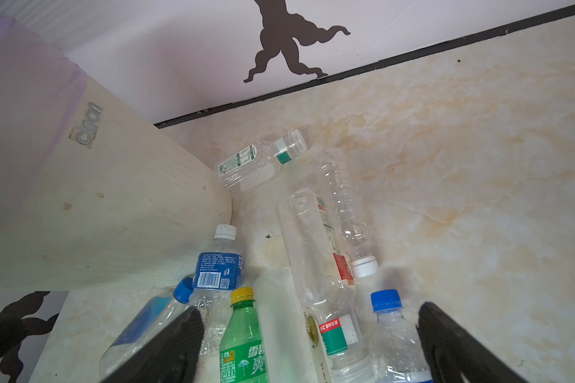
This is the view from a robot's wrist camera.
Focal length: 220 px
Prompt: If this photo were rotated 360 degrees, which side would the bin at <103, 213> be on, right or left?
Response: left

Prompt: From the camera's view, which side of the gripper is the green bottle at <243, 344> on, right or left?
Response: left

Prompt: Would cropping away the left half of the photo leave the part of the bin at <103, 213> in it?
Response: no

